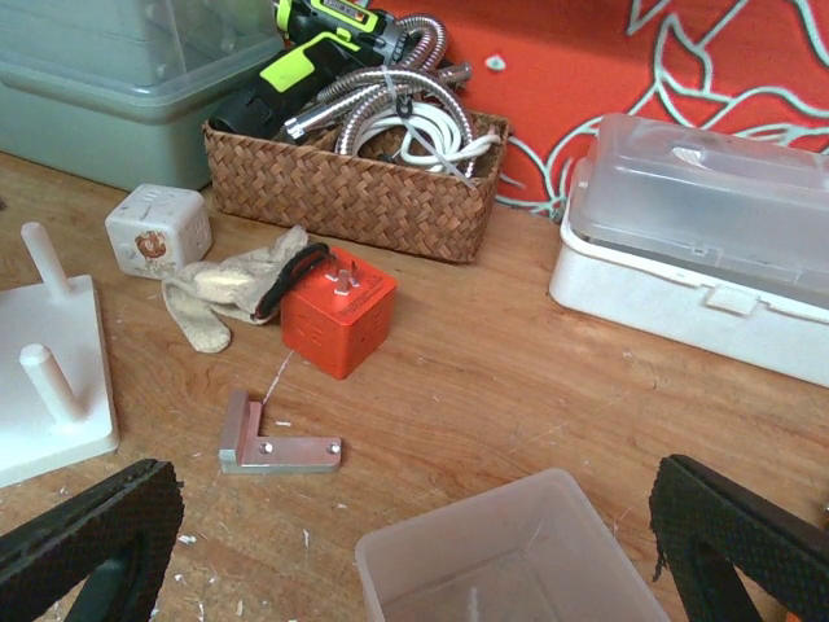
- Approach-axis distance from fingertips to the white cube at <159, 227>, please.
A. 29 centimeters B. 58 centimeters
- A.
- Please say whether the white cube at <159, 227> lies to the right of the robot's hand.
A. Yes B. No
- B.
- Robot self-check: advance 7 centimeters in gripper direction; still short of the metal L-bracket at <246, 452>?
A. Yes B. No
- A.
- How much must you move, and which ways, to put your fingers on the translucent plastic bin at <522, 551>?
A. 6 centimeters left, 17 centimeters down and 11 centimeters forward B. 6 centimeters right, 17 centimeters down and 11 centimeters forward C. 6 centimeters left, 17 centimeters up and 11 centimeters forward D. 6 centimeters right, 17 centimeters up and 11 centimeters forward
- B.
